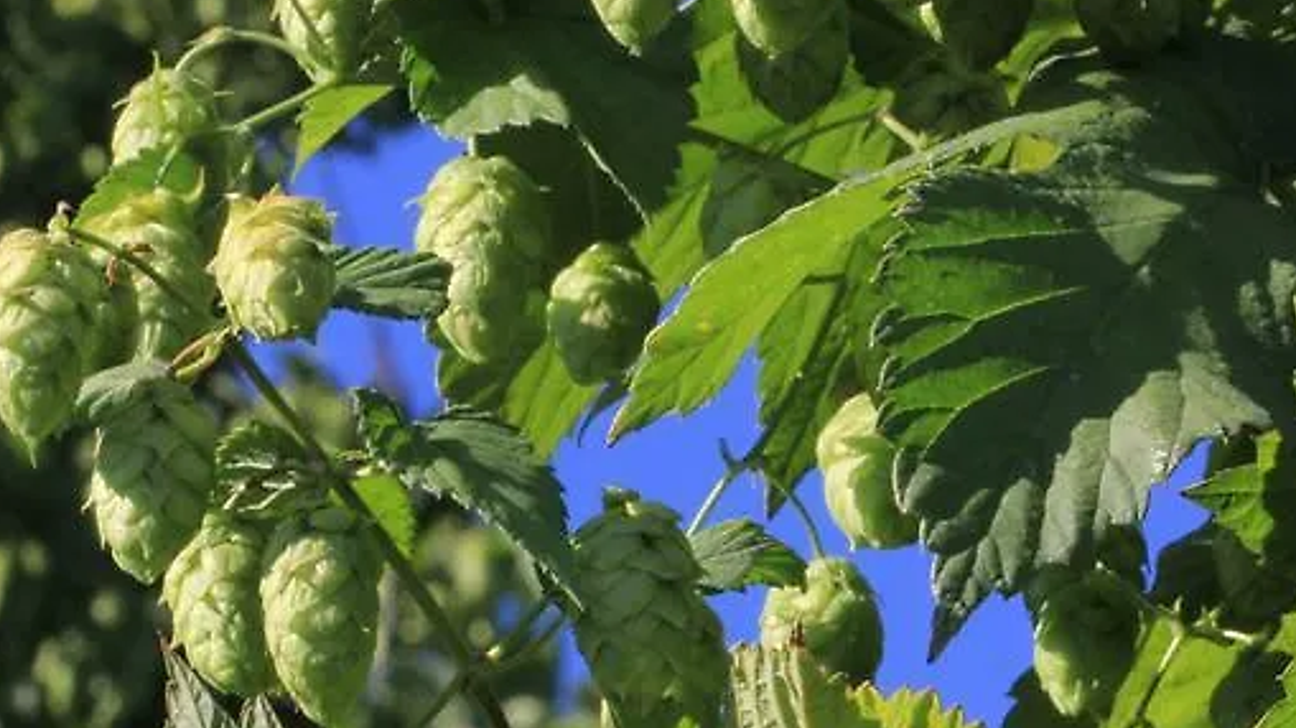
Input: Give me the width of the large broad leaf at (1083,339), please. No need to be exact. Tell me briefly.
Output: Somewhere near 8 centimetres.
